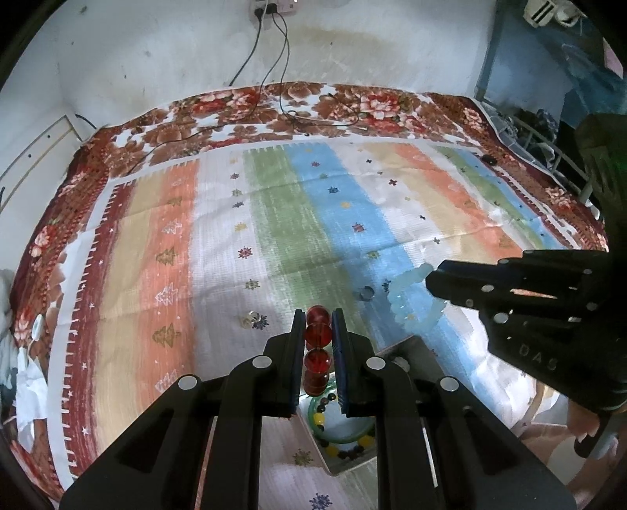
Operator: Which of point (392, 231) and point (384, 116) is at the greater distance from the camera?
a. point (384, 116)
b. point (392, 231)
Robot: a
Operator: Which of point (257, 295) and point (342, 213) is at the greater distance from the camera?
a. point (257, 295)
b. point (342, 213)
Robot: b
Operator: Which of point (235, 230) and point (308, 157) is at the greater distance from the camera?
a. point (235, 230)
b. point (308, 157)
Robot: b
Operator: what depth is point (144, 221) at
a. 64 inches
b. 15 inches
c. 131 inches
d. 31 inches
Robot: b
